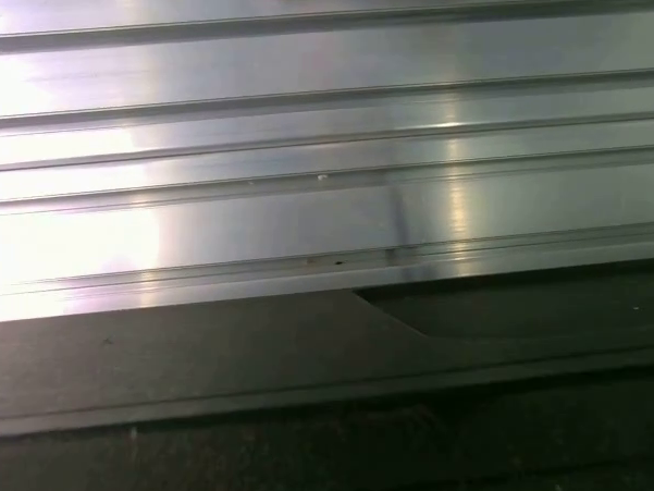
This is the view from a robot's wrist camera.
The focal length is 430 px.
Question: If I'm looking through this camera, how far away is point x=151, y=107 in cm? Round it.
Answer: 21

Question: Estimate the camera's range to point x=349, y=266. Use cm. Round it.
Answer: 23

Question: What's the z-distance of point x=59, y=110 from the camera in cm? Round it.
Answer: 21

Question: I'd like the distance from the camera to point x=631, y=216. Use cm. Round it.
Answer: 23

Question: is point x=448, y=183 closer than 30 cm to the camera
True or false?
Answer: True

